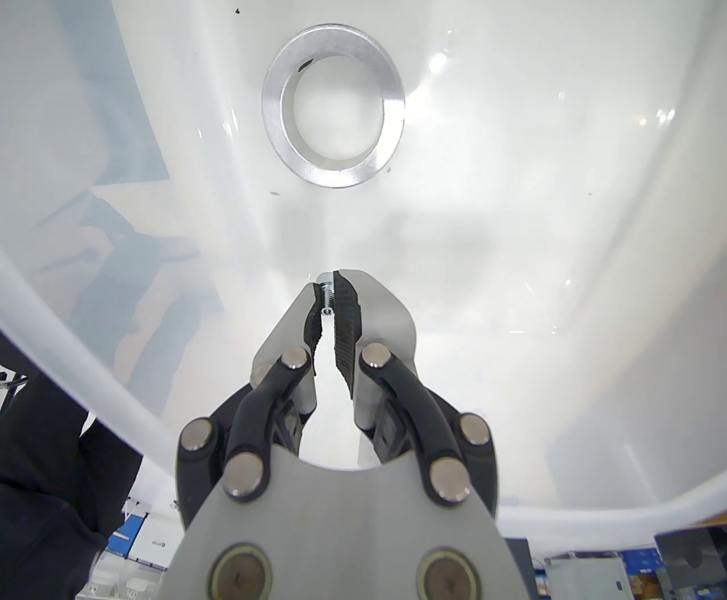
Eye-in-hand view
<question>Less than 0.3 meters from the camera: is that where the small bolt at <325, 295> is? True or false?</question>
<answer>true</answer>
<question>how far is the point at <463, 522> from the point at <586, 51> in real life
No need to be exact. Tell me briefly.</question>
<answer>Close to 0.14 meters.</answer>
<question>Which lies at the greater depth: the point at <309, 153> or the point at <425, 412>? Answer in a sentence.</question>
<answer>The point at <309, 153> is deeper.</answer>
